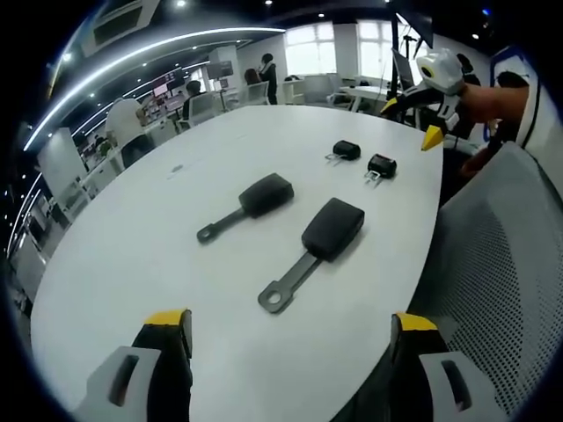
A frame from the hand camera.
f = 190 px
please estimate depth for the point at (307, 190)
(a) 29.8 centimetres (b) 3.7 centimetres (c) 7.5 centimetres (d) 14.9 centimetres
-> (a)
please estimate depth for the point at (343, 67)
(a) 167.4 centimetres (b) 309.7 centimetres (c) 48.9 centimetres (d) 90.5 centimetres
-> (b)
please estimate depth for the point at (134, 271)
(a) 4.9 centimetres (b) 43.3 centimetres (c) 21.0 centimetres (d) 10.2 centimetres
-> (c)
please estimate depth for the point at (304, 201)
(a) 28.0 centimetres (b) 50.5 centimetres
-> (a)
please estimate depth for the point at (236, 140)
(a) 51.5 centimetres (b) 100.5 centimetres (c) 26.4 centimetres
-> (a)
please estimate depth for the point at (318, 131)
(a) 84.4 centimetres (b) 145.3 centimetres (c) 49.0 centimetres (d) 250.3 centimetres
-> (c)
